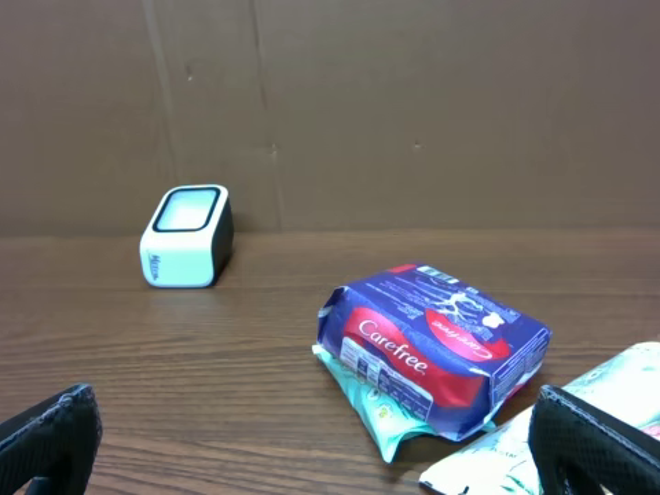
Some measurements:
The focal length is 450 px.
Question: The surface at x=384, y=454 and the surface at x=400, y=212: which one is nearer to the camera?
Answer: the surface at x=384, y=454

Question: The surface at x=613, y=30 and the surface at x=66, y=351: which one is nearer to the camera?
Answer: the surface at x=66, y=351

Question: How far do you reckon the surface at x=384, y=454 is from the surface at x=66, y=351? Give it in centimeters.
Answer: They're about 33.1 cm apart.

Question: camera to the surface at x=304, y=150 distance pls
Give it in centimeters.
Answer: Estimated at 60.9 cm.

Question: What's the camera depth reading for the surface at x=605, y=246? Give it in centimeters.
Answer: The surface at x=605, y=246 sits about 54.1 cm away.

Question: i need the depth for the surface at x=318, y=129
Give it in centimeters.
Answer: About 59.5 cm from the camera.

